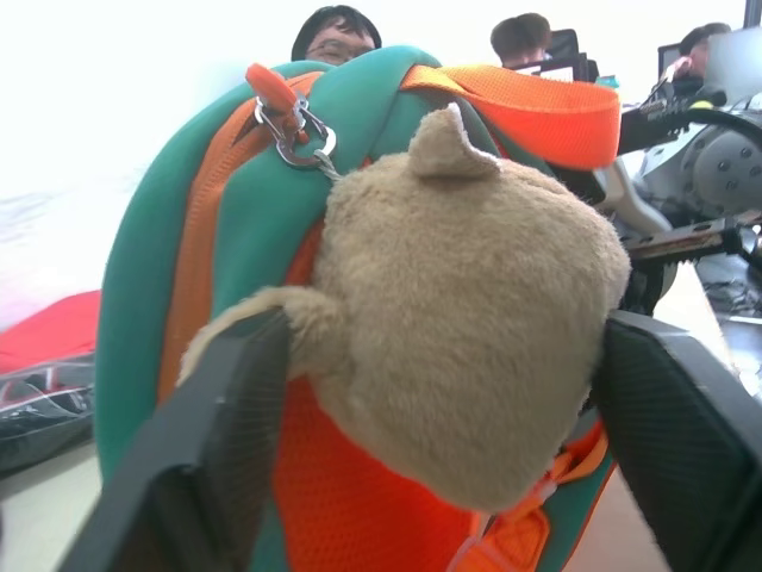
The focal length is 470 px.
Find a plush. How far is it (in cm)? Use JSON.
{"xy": [448, 321], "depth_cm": 8.5}
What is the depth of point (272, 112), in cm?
12.0
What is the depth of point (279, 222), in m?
0.11
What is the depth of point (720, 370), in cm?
6.7
